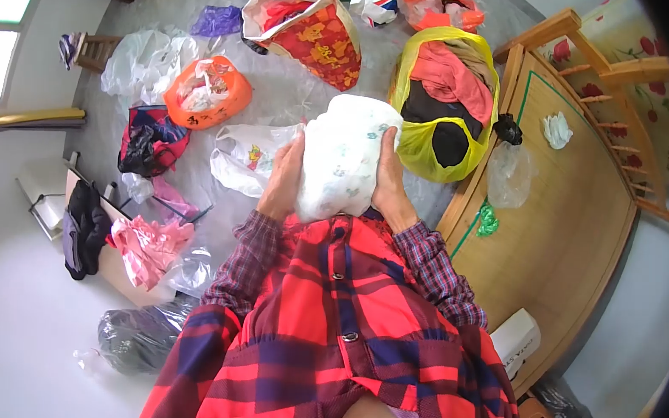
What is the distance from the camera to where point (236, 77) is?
0.927 m

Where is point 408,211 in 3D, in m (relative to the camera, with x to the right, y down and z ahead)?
(0.112, 0.003, 0.383)

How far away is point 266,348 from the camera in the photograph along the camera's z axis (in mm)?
193

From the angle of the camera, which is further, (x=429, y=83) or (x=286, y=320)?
(x=429, y=83)

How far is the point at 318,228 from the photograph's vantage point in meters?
0.381

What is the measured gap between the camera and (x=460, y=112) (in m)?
0.671

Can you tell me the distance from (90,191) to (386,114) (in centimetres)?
115.8

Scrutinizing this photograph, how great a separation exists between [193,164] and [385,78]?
1063 mm

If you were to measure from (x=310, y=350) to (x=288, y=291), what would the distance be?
0.227 ft

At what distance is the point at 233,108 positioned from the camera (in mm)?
1040

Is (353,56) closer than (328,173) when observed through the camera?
No

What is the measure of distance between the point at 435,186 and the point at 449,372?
1137mm

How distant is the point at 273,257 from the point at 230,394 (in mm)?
227

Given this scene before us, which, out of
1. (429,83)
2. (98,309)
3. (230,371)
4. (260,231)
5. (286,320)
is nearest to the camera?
(230,371)

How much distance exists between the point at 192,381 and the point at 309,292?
5.88 inches

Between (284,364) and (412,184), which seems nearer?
(284,364)

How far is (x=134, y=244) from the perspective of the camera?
758 mm

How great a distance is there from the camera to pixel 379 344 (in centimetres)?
21.6

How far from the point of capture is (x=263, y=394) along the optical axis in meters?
0.154

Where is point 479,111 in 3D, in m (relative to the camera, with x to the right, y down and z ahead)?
(0.442, -0.288, 0.658)

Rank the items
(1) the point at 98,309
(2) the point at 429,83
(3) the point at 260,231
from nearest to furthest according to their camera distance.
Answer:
(3) the point at 260,231 → (2) the point at 429,83 → (1) the point at 98,309

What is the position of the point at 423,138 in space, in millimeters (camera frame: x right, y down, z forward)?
(246, -191, 673)

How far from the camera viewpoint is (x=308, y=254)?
35.2 centimetres
